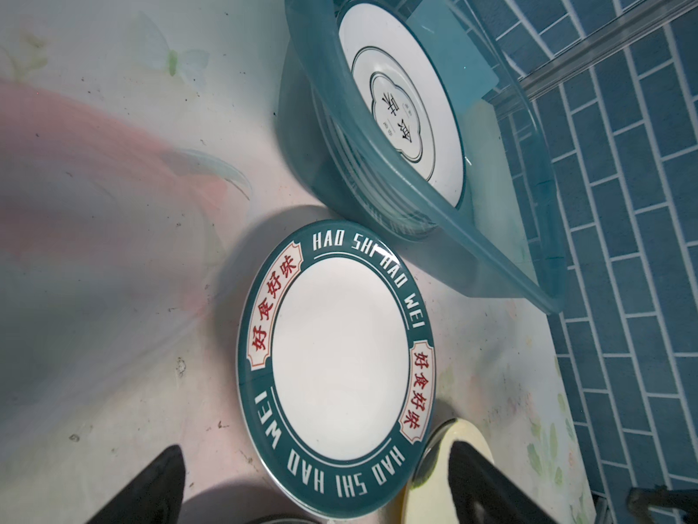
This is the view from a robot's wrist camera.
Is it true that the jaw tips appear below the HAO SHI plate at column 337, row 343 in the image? Yes.
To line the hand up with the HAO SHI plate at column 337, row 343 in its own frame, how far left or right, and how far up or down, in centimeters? Move 1.8 cm right and 4.3 cm down.
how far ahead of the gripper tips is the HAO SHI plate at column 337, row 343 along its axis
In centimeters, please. About 11.3 cm, forward only.
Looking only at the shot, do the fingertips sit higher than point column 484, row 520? Yes.
